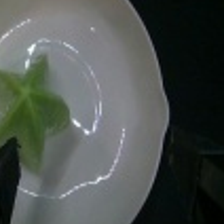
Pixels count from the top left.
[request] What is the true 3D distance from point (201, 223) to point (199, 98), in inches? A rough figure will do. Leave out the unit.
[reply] 4
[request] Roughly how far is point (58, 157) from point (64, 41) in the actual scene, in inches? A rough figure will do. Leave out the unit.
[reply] 2
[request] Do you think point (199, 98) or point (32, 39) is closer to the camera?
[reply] point (32, 39)
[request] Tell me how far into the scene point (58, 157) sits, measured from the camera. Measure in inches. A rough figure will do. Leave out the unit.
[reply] 7
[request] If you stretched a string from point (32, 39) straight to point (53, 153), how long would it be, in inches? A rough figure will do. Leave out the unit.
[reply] 2
